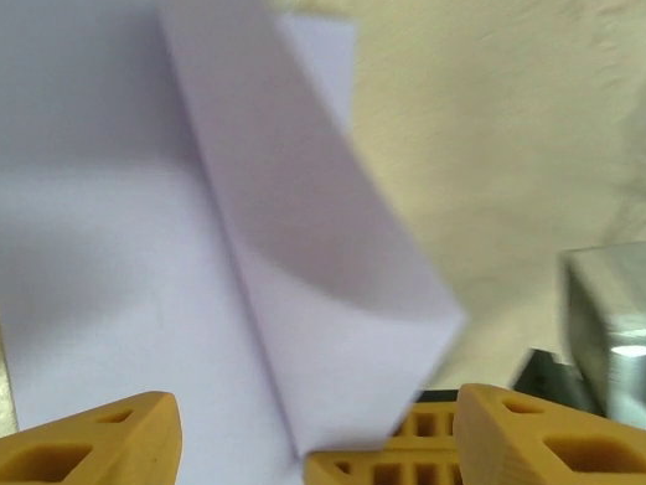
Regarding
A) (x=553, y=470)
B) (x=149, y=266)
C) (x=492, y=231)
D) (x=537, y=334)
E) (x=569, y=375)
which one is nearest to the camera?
(x=553, y=470)

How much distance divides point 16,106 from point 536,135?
0.229m

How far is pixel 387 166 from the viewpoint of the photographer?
0.553ft

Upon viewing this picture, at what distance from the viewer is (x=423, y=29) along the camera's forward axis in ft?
0.528

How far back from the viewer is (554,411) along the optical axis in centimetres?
7.9

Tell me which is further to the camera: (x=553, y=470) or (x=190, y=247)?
(x=190, y=247)

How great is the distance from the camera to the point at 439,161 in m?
0.190

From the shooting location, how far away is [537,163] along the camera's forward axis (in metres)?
0.254

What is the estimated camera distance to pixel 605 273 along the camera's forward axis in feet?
0.432

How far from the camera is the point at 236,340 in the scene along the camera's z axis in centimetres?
14.3

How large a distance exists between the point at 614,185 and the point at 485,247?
186 millimetres

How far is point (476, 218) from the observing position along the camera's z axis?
22.5 centimetres

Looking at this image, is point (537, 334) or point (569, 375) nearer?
point (569, 375)

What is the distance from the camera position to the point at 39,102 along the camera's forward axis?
0.090 metres

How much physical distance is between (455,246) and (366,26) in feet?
0.362

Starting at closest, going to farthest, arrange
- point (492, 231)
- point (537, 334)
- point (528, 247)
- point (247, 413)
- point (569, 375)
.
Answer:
point (247, 413) < point (569, 375) < point (492, 231) < point (528, 247) < point (537, 334)

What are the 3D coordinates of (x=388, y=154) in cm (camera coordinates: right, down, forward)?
(2.3, -3.0, 16.7)

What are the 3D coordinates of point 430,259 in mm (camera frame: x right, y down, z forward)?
(46, 7, 207)

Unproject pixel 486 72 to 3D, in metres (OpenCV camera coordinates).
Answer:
(0.066, -0.069, 0.196)

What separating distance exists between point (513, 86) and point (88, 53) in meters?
0.182

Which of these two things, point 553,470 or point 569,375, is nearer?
point 553,470

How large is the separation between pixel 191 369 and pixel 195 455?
3.0 cm

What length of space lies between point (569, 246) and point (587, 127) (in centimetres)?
8.2
